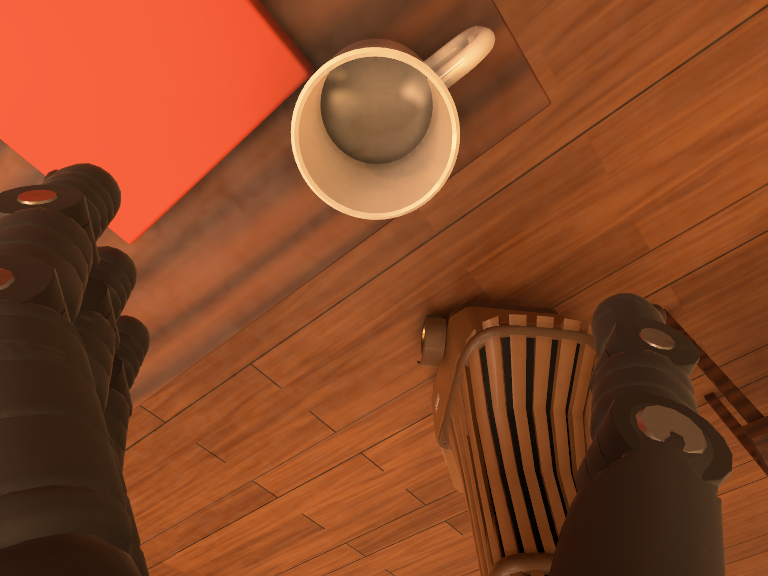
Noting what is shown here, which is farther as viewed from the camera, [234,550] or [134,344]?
[234,550]

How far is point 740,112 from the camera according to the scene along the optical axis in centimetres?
104.4

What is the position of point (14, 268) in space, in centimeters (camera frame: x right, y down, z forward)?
(-5.6, -0.3, 7.1)

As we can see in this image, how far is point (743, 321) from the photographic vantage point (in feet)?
4.422

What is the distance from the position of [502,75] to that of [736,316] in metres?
1.395

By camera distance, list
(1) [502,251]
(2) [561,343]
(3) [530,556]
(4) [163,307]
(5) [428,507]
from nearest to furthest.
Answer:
(4) [163,307] < (3) [530,556] < (2) [561,343] < (1) [502,251] < (5) [428,507]

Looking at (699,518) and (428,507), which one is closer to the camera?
(699,518)

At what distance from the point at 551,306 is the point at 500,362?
1.247 feet

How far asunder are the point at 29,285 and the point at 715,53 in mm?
1279

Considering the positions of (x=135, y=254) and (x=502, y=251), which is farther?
(x=502, y=251)

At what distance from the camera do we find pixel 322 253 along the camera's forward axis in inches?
15.41

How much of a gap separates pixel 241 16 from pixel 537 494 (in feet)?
3.057

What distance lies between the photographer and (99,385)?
0.299ft

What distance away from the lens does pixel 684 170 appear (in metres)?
1.113

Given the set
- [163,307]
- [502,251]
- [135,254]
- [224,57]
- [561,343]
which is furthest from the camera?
[502,251]

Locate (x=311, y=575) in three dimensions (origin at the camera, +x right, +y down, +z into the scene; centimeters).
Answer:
(-31.9, 126.4, 205.6)

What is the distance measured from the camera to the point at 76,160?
321 millimetres

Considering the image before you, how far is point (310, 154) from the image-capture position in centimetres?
27.4

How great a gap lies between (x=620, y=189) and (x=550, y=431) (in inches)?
23.74

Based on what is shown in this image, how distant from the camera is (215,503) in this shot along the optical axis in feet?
5.838

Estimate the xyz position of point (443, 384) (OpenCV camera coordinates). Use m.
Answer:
(0.156, 0.253, 1.226)

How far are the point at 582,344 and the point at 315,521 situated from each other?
1.336 metres

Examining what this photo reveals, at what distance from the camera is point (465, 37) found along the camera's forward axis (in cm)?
27.5
